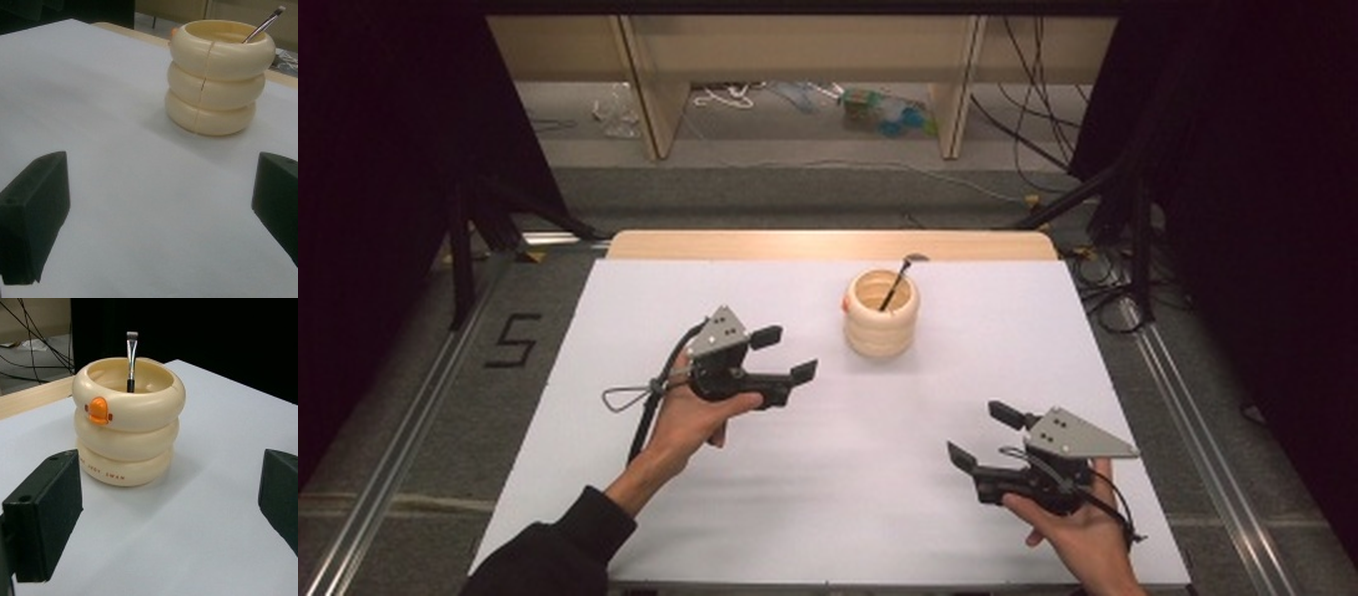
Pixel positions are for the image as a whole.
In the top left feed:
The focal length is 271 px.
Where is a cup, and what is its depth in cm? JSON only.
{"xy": [220, 77], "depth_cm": 25.2}
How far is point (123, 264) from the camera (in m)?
0.187
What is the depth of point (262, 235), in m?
0.206
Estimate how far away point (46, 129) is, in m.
0.307
